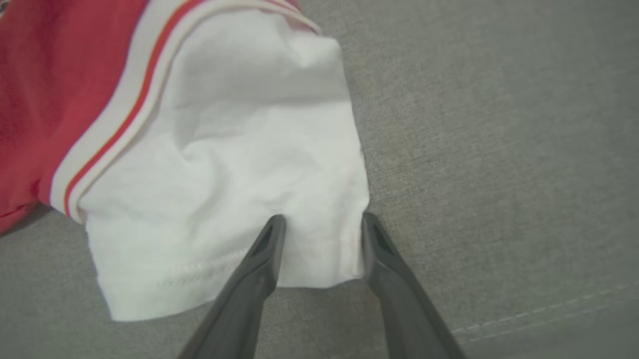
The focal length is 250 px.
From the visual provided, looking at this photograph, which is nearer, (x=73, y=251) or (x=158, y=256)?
(x=158, y=256)

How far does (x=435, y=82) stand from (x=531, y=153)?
43 mm

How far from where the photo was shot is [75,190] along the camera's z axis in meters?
0.10

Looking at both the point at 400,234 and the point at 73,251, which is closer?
the point at 400,234

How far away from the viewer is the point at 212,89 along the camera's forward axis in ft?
0.29

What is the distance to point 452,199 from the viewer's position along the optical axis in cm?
8.9

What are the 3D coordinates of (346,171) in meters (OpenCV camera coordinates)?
(0.011, -0.011, 0.099)

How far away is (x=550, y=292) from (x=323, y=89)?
11.4 cm

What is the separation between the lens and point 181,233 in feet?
0.31

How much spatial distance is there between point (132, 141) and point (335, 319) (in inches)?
4.39

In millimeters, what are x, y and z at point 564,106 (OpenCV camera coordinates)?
(87, -33, 83)

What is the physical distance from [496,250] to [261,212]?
0.295 feet

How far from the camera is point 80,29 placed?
0.09 m

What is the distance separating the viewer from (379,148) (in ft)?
0.32

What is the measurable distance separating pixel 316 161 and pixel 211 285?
0.07 m

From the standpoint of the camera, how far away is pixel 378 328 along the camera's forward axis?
0.10 meters

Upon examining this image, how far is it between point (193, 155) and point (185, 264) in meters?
0.04

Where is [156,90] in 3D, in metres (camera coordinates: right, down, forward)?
(-0.061, -0.041, 0.090)

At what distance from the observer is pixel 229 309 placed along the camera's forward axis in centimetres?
6.4

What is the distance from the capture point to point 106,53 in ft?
0.28

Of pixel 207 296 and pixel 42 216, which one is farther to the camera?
pixel 42 216
